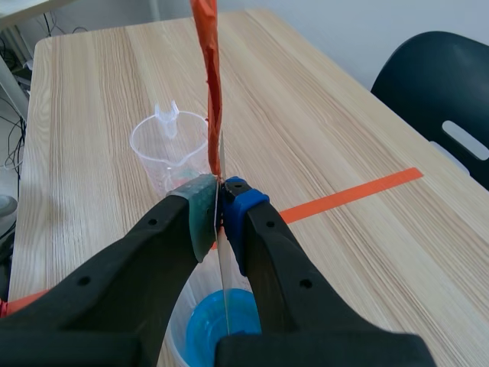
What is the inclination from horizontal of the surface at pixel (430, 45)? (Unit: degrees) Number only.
55

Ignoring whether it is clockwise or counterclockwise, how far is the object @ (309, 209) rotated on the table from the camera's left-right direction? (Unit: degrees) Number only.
21

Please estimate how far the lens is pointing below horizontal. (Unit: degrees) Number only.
50

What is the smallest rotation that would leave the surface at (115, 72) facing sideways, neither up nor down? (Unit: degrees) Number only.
90

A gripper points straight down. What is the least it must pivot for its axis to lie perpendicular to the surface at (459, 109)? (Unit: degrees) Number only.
80

